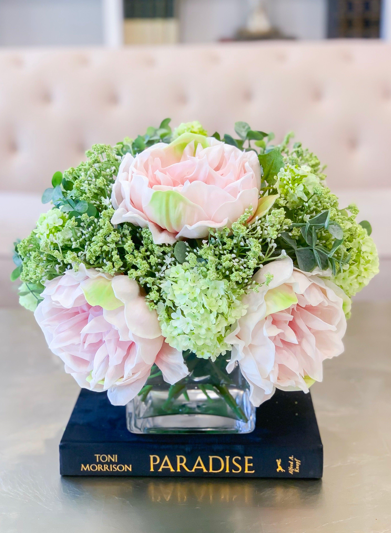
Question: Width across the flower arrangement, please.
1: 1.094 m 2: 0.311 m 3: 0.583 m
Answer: 2

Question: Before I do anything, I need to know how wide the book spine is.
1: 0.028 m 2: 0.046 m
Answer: 1

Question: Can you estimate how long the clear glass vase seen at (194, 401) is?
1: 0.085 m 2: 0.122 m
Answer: 2

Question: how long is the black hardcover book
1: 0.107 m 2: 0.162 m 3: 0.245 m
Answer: 3

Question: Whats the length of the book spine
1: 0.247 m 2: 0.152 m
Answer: 1

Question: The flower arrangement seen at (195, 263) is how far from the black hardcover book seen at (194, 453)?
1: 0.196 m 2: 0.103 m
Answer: 1

